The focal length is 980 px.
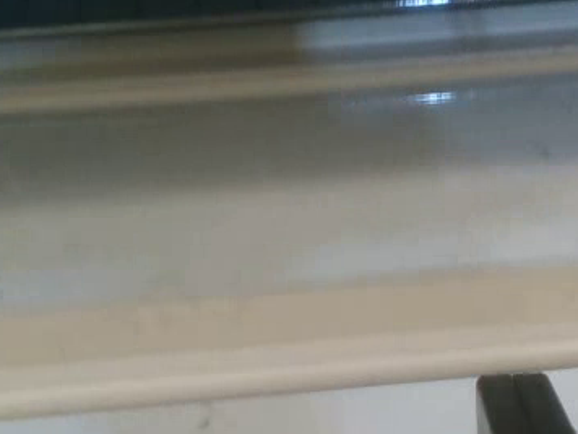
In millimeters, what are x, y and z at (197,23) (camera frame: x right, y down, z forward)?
(-37, -78, 403)

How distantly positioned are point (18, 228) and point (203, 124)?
8.9 cm

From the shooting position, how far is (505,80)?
432 millimetres

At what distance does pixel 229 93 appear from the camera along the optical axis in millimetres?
428

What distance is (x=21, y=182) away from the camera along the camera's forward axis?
1.389 feet

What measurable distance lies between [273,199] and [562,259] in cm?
12.3

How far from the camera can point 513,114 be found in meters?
0.425

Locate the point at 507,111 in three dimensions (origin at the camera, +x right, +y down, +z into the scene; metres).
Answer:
(0.095, -0.046, 0.426)

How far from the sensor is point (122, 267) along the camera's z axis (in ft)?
1.336

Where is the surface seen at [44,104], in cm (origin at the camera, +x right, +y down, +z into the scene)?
(-10.4, -4.8, 43.3)

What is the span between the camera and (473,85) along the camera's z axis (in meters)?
0.431

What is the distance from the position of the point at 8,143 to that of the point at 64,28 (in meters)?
0.061

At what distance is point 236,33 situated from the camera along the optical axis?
1.331 feet

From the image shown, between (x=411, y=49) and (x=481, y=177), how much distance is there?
6.1cm

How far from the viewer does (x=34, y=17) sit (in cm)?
43.5

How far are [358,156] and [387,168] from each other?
0.044ft

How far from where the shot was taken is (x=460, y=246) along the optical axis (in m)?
0.404
